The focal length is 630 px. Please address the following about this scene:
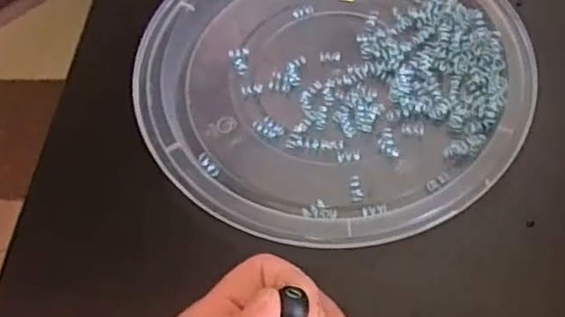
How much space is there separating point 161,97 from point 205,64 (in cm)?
3.8

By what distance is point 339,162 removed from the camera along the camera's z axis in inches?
14.21

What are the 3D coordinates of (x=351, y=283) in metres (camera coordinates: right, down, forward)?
(0.043, 0.076, 0.383)

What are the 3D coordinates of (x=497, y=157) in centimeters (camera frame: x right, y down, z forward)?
(12.1, -0.1, 34.4)

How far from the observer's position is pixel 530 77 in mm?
365

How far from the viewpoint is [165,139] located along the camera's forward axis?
36.9 cm

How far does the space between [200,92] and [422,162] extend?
0.143 meters

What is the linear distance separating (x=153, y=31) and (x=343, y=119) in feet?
0.442

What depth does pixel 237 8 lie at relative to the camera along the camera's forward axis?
0.429 meters

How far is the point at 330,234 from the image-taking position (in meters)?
0.336

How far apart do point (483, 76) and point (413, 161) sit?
7.1cm

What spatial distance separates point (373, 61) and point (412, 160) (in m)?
0.072

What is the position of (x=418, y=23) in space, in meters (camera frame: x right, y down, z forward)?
(0.089, -0.089, 0.404)

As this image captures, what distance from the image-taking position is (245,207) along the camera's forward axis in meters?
0.344

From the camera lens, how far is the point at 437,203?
0.338m

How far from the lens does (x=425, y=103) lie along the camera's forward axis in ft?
1.225

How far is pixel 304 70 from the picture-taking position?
1.296ft

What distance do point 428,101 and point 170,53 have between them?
16.4cm
